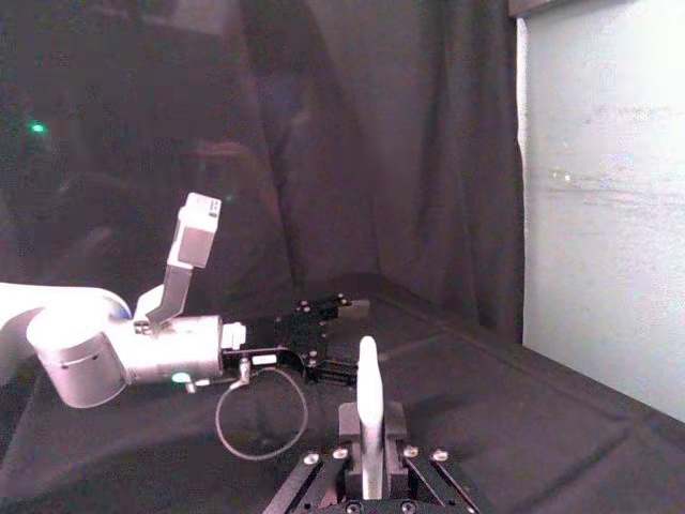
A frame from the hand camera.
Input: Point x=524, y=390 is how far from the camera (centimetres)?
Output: It's 47.8 cm away.
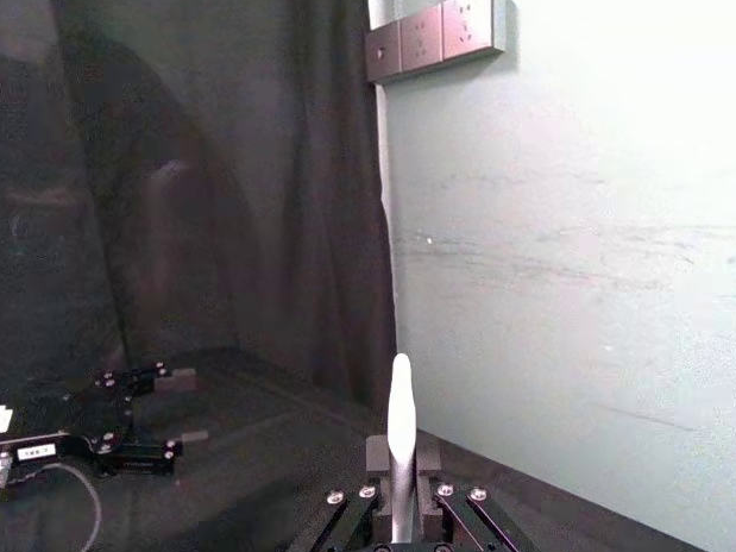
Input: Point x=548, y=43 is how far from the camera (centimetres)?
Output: It's 66.6 cm away.
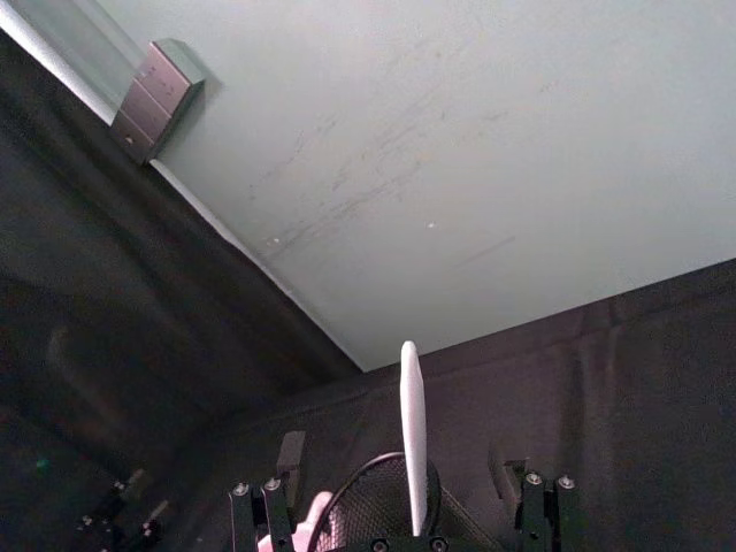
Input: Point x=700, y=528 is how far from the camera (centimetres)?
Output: It's 24.3 cm away.
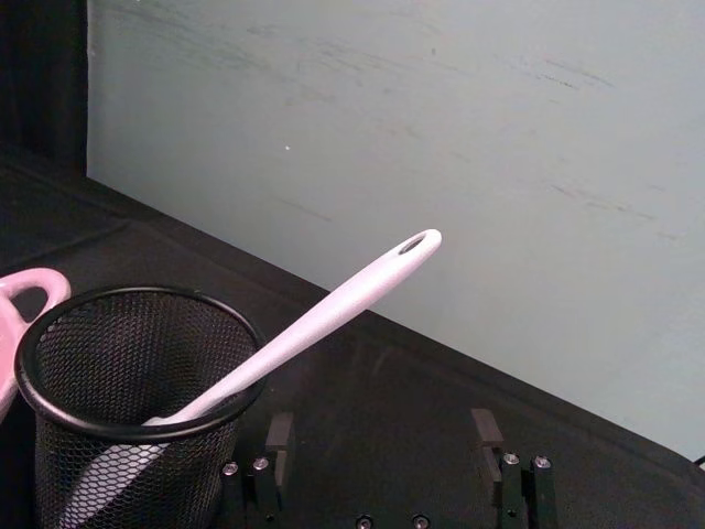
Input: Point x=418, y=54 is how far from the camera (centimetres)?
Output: It's 62.4 cm away.
